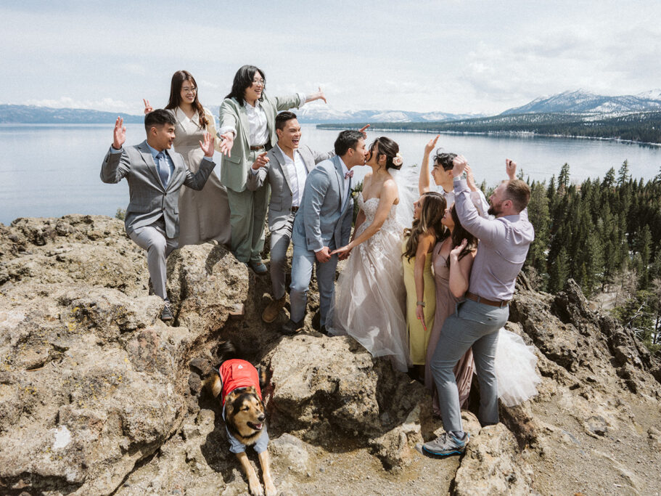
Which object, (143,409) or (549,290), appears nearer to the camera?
(143,409)

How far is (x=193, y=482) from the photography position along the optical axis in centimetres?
447

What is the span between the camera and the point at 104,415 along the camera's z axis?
4.17 m

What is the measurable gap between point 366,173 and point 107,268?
185 inches

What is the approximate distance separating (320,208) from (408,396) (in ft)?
9.09

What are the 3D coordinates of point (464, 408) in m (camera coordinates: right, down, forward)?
(1.78, 2.13, 5.58)

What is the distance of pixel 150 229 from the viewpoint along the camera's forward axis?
570cm

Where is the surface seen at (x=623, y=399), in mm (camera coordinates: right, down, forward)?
(4908, 2538, 7070)

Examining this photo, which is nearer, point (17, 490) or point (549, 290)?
point (17, 490)

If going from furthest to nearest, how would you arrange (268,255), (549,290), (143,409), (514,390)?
(549,290) → (268,255) → (514,390) → (143,409)

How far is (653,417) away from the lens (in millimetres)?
6891

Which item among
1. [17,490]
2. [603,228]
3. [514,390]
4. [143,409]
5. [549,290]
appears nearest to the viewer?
[17,490]

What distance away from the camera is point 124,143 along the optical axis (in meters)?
5.47

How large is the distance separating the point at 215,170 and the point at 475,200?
430 centimetres

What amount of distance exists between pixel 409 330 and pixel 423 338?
0.67 feet

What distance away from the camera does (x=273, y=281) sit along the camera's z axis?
6458 mm

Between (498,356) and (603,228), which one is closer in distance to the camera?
(498,356)

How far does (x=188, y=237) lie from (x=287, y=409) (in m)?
3.35

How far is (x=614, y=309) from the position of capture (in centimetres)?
5288

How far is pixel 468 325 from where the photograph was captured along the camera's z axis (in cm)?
463

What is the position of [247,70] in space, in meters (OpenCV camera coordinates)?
(-1.25, -2.67, 6.29)

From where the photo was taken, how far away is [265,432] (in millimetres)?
4831

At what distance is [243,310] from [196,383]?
128 centimetres
